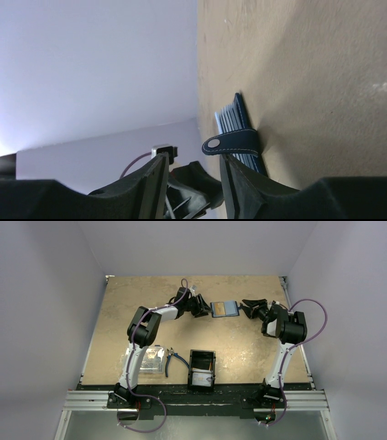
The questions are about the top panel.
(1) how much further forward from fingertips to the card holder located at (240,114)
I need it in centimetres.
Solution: 4.8
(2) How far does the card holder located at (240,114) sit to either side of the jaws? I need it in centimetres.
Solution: right by 4.3
